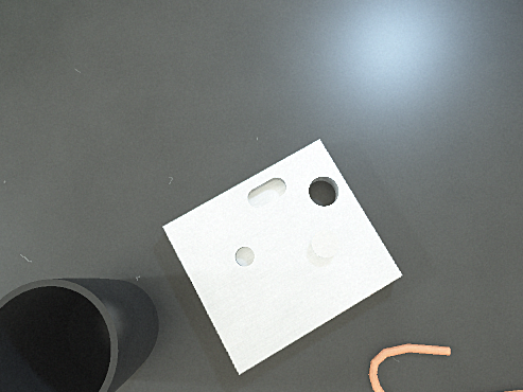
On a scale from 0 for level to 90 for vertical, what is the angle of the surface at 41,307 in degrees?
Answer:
88
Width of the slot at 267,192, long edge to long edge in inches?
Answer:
0.5
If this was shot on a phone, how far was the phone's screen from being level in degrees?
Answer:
8
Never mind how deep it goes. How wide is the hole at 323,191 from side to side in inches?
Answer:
0.7
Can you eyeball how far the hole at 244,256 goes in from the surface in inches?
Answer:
0.4
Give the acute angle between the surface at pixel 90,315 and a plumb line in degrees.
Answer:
90
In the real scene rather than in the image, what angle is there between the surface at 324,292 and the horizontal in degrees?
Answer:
0
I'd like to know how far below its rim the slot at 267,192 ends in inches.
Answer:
0.4
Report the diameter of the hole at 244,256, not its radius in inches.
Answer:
0.5
